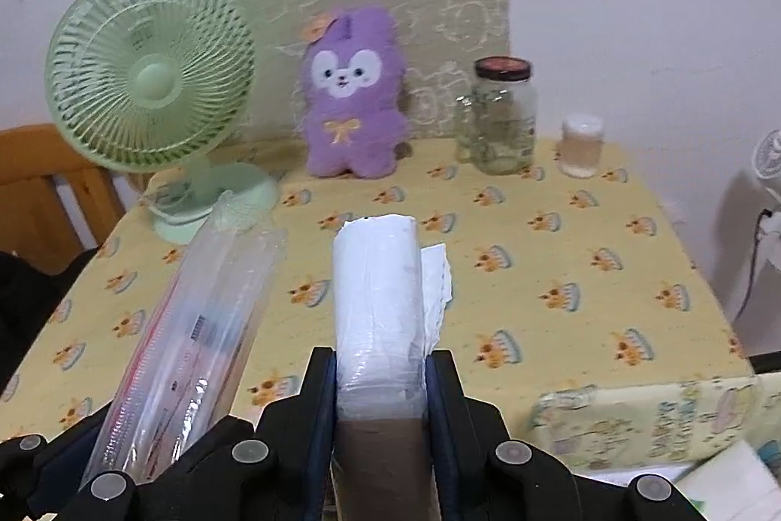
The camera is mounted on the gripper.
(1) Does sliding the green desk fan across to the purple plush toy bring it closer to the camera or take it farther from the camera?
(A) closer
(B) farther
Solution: B
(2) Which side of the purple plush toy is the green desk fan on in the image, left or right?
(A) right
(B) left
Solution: B
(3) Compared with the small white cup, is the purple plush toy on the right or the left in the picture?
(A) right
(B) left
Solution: B
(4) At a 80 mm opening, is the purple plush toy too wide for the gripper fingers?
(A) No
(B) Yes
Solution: B
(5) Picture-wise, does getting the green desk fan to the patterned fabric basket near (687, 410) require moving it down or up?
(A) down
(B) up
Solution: A
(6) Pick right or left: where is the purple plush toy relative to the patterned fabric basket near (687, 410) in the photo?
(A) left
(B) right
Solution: A
